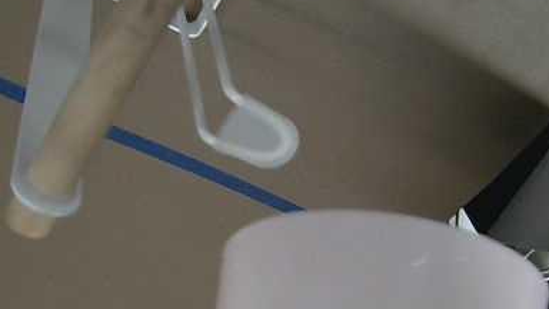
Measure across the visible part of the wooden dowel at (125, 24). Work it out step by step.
Actual size ≈ 1.2 cm
Endpoints: (110, 15), (155, 42)
Size in the image = sqrt((155 - 110)^2 + (42 - 15)^2) = 52 px
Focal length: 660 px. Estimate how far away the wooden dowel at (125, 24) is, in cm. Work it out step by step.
Depth = focal length * actual size / size in the image = 660 * 1.2 / 52 = 15.2 cm
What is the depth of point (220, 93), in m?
0.38
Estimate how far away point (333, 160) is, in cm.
42.2
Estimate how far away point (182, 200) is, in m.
0.42
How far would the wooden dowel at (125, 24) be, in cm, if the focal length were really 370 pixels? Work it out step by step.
Depth = focal length * actual size / size in the image = 370 * 1.2 / 52 = 8.5 cm
